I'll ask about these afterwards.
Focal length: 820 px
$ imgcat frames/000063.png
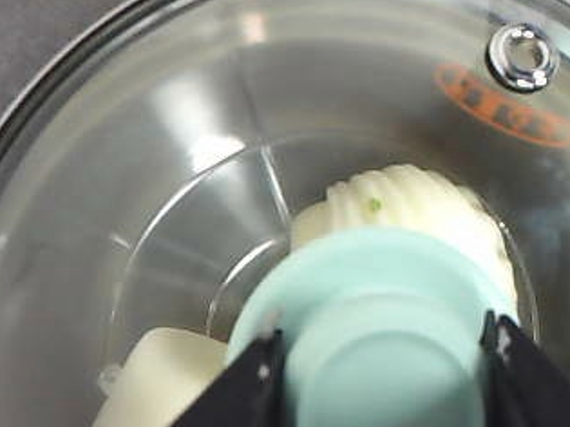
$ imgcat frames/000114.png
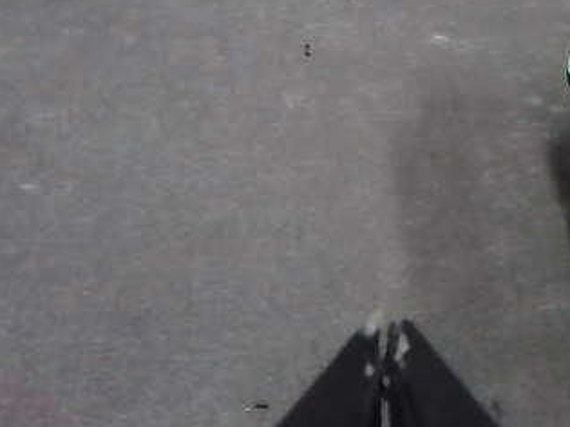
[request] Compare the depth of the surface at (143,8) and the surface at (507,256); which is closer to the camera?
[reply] The surface at (507,256) is the nearer one.
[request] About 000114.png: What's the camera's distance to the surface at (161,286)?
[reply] That's 0.309 metres.
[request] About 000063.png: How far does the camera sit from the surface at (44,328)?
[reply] Estimated at 0.168 metres.
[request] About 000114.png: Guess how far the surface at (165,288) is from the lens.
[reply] Depth: 0.308 metres.
